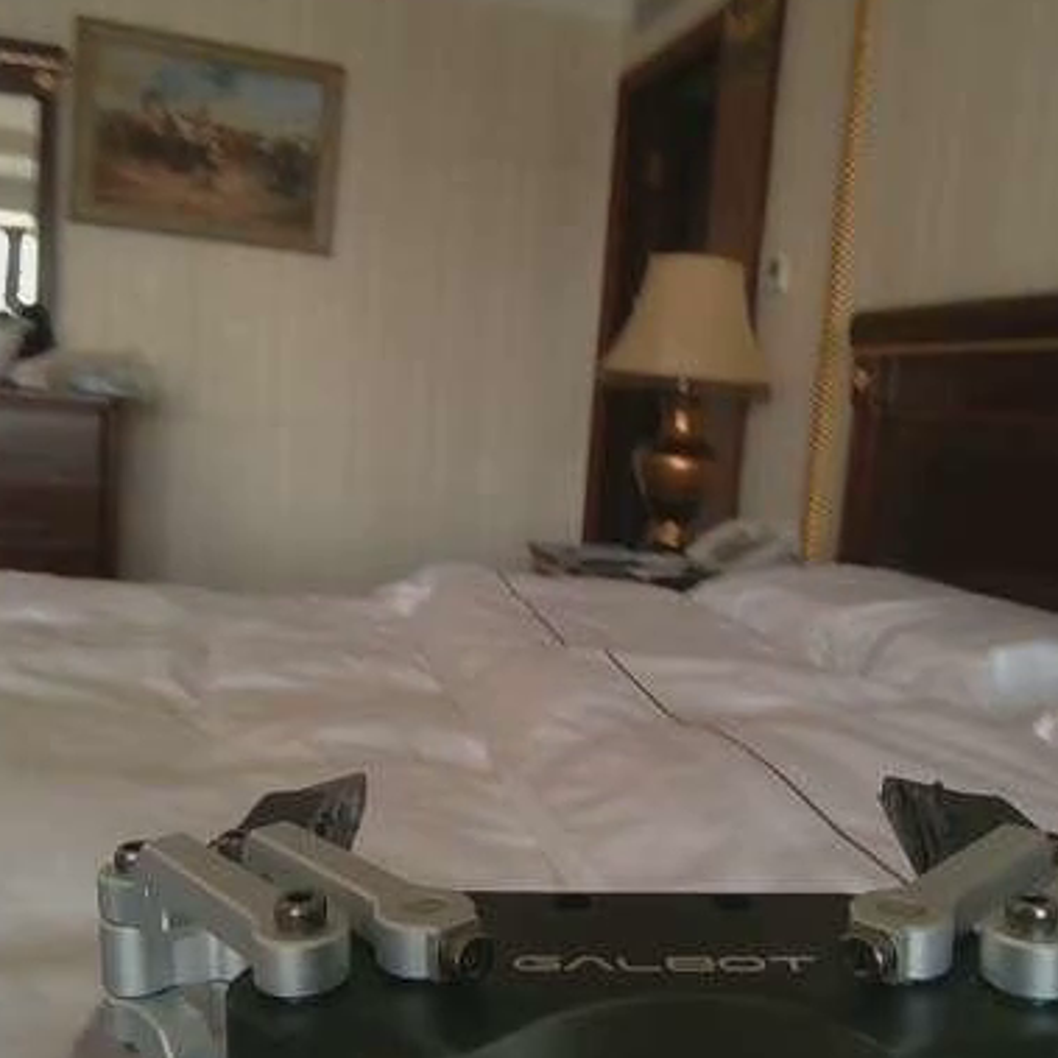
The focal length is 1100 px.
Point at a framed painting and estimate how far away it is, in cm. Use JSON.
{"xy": [199, 135], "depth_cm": 348.4}
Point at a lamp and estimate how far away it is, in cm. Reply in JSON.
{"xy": [688, 336], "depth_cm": 257.4}
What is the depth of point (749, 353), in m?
2.616
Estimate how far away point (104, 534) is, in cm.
312.0
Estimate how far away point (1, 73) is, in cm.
324.2
